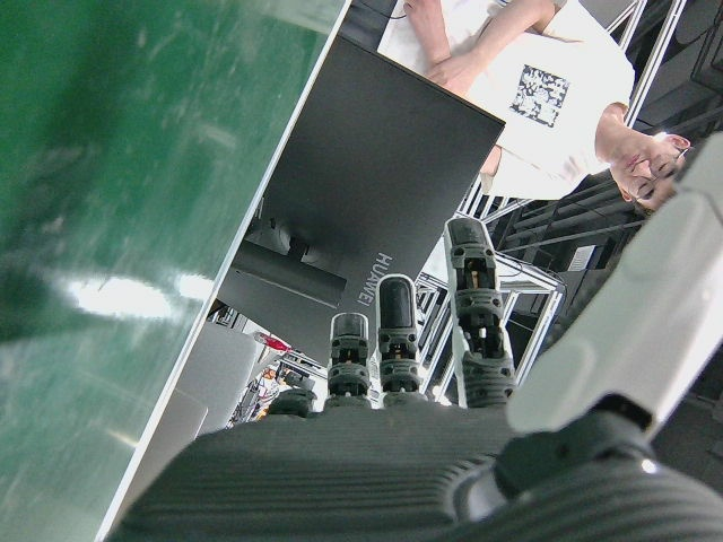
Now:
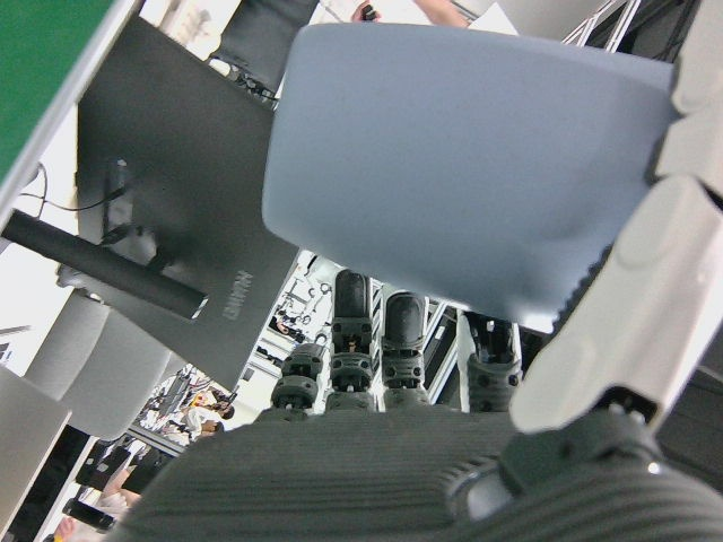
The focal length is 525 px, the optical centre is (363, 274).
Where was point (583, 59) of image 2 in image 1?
out of view
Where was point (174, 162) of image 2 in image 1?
[316, 147]
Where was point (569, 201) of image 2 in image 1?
out of view
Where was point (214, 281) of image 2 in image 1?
[350, 266]
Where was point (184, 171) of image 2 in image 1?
[326, 155]
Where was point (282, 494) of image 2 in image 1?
on the gripper
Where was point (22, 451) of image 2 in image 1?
[163, 451]
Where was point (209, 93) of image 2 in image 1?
[360, 70]
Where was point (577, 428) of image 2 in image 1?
on the gripper
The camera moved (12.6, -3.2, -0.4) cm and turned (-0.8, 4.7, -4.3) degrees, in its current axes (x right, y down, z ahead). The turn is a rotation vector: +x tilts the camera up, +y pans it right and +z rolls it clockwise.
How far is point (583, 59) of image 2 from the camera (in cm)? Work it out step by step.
Same point in image 1: out of view, so can't triangulate
Depth by eye ≈ 9.9 cm
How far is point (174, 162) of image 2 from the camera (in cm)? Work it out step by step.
Same point in image 1: (316, 147)
Lens distortion: small
With the camera's turn undone = (316, 147) rotated by (0.8, -4.7, 4.3) degrees = (282, 133)
Parallax in x = 282 - 174 = 108 px
Pixels from centre = 282 - 363 = -81 px
Depth = (focal length * move right - pixels from centre * move ahead) / parallax = (525 * 12.6 - (-81) * (-0.4)) / 108 = (6615 - 32.4) / 108 = 6582.6 / 108 = 61.0 cm
